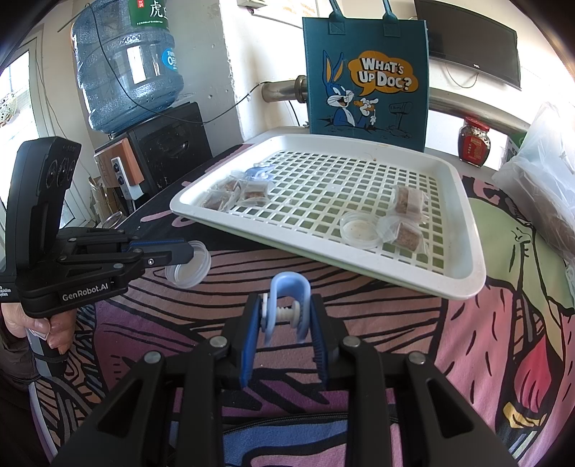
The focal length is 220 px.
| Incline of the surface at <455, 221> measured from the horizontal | 71° |
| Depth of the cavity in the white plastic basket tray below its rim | 0.026 m |
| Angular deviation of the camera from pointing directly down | 50° |
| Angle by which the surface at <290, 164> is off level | 0° |
